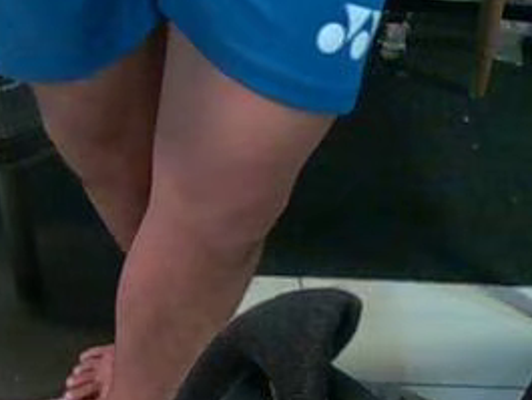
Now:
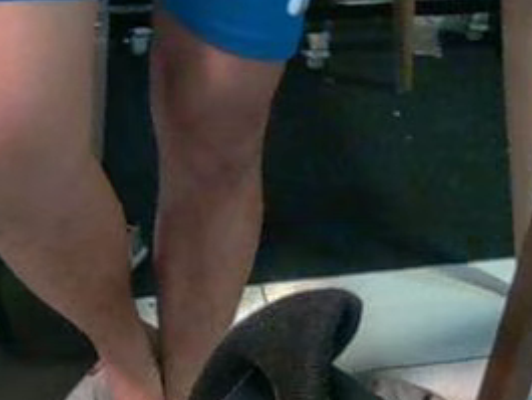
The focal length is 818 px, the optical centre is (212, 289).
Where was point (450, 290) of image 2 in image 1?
[494, 313]
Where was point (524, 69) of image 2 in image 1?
out of view
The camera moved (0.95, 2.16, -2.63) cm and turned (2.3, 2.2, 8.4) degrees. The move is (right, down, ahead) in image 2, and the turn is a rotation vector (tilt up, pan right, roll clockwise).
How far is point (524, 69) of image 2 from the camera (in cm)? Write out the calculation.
In image 1: out of view, so can't triangulate
Estimated depth ≈ 92.4 cm
